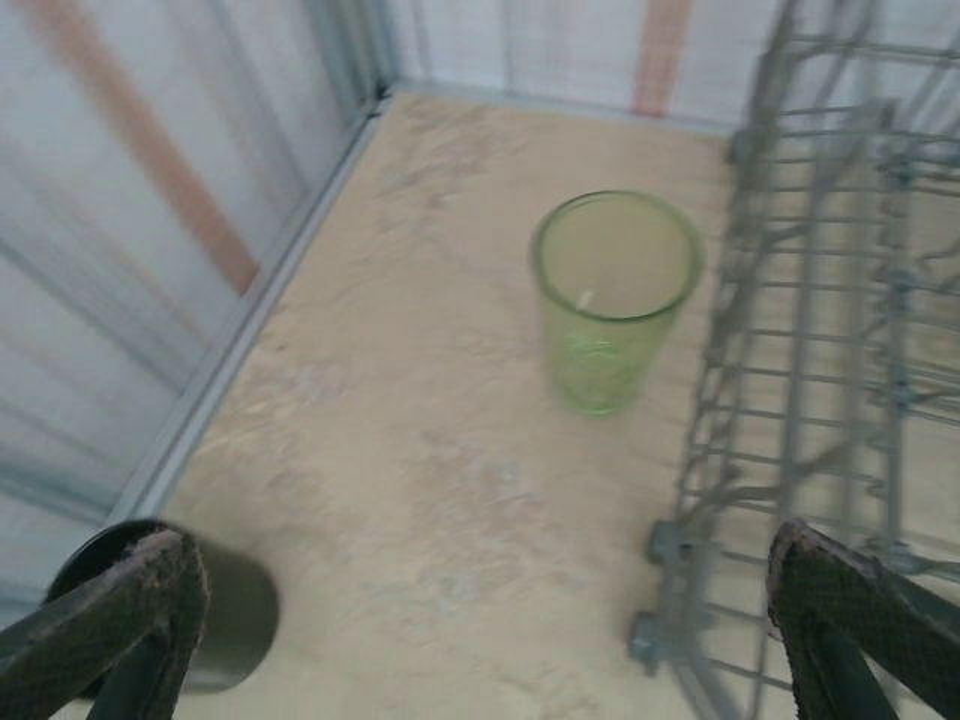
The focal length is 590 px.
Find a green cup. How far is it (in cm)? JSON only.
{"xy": [618, 255], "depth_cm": 33.9}
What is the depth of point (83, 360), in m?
0.396
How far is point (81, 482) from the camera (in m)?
0.419
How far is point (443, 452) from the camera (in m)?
0.399
